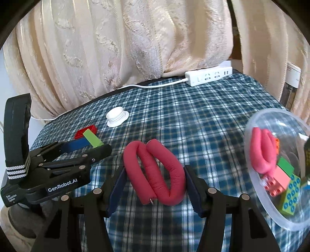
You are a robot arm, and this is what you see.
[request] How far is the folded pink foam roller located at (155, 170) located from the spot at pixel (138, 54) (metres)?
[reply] 0.356 m.
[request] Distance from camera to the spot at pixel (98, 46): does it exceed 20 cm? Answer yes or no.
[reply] Yes.
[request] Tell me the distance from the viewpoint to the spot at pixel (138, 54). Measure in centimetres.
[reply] 30.9 cm.
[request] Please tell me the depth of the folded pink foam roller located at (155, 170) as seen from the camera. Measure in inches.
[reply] 4.6 in.
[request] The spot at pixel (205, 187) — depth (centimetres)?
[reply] 8.1 cm.
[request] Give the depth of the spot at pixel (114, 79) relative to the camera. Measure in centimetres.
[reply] 42.2 cm.
